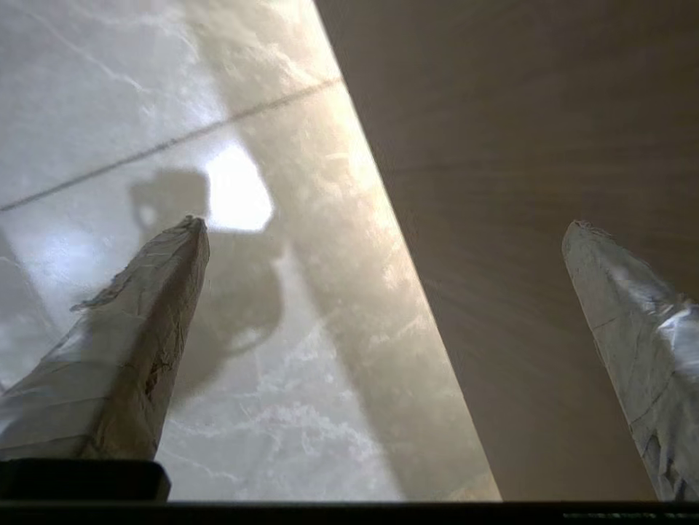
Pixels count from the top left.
Input: How far does the camera sit from the point at (363, 347)?
1. 148.1 cm 2. 232.5 cm 3. 60.1 cm 4. 94.3 cm
Output: 3
Input: The point at (271, 228) is how far from the camera?
1. 54.9 cm 2. 106.5 cm
Output: 1
Input: What's the camera depth reading for the point at (302, 270)?
1. 90.4 cm 2. 56.5 cm
Output: 2
Input: Pick the nearer of the point at (678, 125) and the point at (220, 238).
1. the point at (678, 125) 2. the point at (220, 238)
Output: 1
Input: Quick one: depth of the point at (95, 380)?
1. 2.7 cm 2. 4.4 cm 3. 7.3 cm
Output: 3
